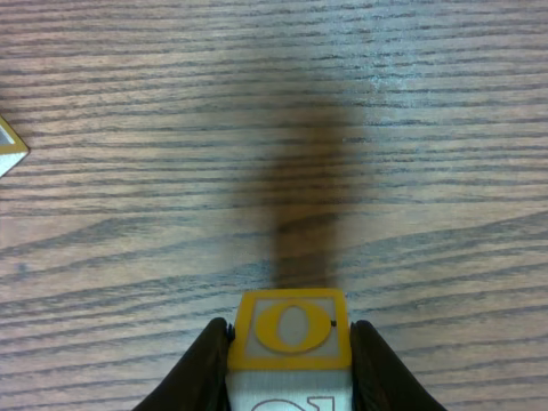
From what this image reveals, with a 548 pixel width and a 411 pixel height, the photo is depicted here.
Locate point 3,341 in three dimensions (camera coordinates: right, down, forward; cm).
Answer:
(-10.7, 5.5, 15.6)

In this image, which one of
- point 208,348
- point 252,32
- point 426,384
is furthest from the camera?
point 426,384

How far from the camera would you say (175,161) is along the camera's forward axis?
0.434ft

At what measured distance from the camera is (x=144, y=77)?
127 millimetres

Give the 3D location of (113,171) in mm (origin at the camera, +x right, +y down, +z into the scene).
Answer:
(-57, -12, 136)

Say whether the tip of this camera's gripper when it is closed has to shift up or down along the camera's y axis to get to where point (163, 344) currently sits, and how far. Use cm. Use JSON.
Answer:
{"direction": "down", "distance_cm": 2.0}

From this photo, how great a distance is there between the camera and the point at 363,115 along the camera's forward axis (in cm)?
12.2

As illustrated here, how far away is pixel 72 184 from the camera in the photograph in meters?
0.138

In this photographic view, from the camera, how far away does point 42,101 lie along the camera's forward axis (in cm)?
13.3

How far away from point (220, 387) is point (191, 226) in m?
0.067

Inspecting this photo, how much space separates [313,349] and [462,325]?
0.267ft

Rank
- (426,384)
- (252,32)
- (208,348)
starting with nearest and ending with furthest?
(208,348) → (252,32) → (426,384)

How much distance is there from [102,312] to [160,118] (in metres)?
0.079

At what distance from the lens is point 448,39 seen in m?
0.114

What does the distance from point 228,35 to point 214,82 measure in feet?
0.051

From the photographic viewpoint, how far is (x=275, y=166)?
0.129 m

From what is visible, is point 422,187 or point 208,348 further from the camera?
point 422,187

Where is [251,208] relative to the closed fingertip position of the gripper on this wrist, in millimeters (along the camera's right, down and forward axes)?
(-15, -33, 38)

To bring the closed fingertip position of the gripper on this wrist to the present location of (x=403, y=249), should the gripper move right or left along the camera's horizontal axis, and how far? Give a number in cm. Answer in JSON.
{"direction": "right", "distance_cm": 3.9}

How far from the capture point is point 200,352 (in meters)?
0.075

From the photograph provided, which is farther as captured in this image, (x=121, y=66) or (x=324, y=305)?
(x=121, y=66)

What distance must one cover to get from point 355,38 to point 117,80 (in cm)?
8.1

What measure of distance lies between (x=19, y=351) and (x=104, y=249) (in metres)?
0.059

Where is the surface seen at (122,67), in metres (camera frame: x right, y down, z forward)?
(-0.050, -0.046, 0.127)

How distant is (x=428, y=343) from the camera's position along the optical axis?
13.7 cm

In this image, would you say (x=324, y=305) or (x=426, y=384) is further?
(x=426, y=384)

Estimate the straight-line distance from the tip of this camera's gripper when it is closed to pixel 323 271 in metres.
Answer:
0.043
